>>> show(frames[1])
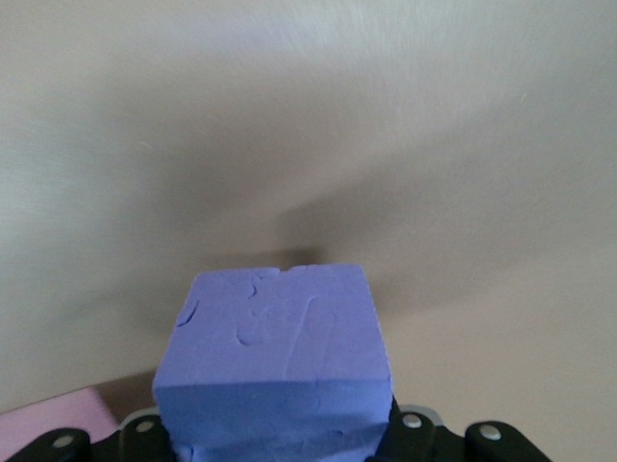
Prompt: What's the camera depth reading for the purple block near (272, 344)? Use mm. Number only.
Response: 117

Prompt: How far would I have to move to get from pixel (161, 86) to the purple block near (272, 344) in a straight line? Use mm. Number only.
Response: 118

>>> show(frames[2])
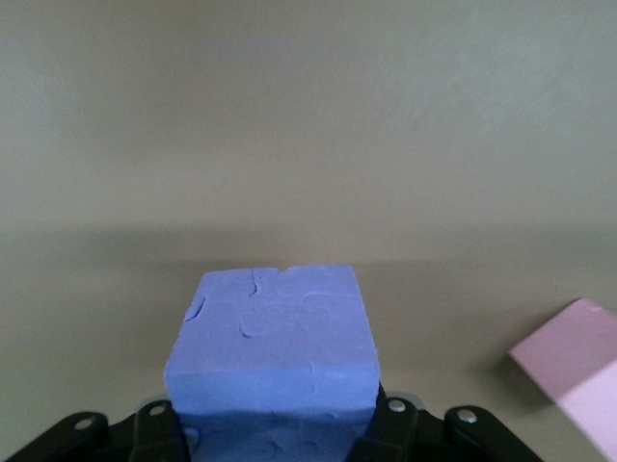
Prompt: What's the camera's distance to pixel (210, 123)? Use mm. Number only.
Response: 250

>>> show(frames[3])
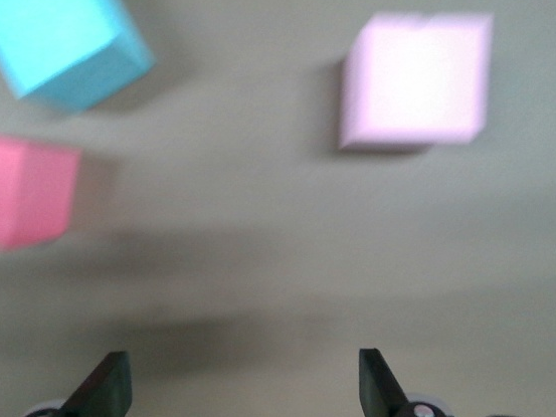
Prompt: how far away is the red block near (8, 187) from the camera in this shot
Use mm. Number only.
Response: 210

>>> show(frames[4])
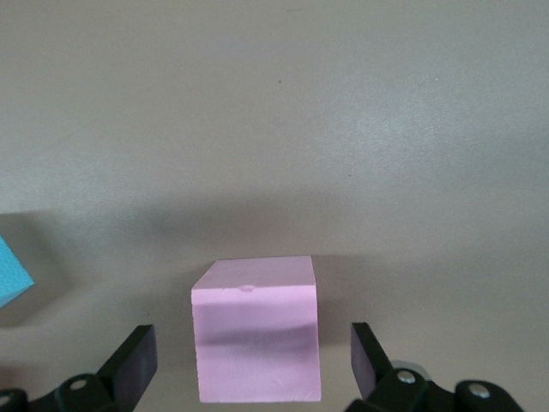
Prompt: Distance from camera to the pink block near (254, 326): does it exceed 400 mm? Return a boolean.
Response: false

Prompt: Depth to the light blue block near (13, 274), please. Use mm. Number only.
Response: 222

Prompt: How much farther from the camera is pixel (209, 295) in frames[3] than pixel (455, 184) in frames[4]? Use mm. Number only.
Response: 67

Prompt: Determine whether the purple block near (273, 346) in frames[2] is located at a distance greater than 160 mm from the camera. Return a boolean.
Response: false

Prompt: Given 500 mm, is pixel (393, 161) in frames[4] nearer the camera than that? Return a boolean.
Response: true

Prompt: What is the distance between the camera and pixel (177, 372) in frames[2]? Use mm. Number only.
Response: 105

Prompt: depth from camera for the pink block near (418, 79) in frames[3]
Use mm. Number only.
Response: 206

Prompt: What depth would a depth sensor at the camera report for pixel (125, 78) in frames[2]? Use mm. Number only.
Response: 246

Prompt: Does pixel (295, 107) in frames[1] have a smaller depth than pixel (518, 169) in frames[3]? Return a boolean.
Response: true

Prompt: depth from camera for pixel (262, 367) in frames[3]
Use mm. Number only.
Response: 279

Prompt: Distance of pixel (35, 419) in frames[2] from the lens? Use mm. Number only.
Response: 304

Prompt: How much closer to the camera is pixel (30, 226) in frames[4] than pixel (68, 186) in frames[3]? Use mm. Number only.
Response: 38

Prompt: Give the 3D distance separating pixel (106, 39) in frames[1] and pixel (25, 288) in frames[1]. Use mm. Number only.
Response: 125

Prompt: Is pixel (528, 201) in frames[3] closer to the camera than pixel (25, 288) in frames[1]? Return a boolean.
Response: false

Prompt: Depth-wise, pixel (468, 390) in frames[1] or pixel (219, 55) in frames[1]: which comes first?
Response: pixel (219, 55) in frames[1]

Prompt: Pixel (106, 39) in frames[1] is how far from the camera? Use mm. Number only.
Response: 164

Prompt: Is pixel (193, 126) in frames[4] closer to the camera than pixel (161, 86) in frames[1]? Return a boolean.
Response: false

